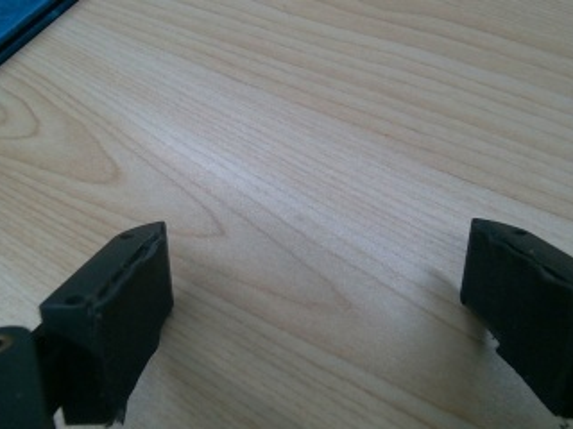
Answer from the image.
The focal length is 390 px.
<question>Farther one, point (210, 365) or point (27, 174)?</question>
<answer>Point (27, 174).</answer>
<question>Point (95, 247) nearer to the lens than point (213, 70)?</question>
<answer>Yes.</answer>
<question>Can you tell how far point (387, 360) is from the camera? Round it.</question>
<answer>10 cm.</answer>
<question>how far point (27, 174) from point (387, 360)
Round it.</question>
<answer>12 cm.</answer>
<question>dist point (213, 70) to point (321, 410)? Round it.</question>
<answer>12 cm.</answer>
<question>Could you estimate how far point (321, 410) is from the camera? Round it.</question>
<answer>9 cm.</answer>
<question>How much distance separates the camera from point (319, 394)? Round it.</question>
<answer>9 cm.</answer>
